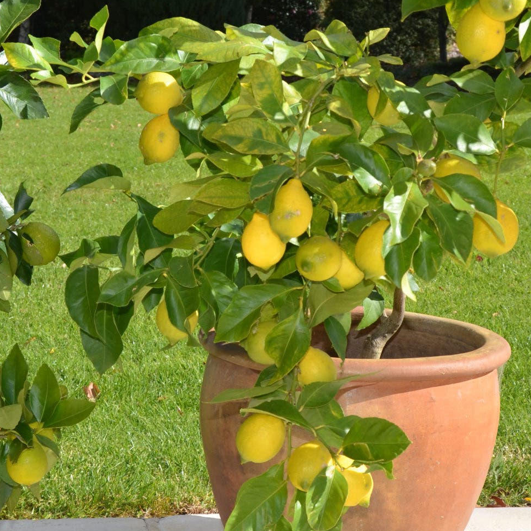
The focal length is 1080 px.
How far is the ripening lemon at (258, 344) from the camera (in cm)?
181.1
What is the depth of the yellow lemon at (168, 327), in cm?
197.9
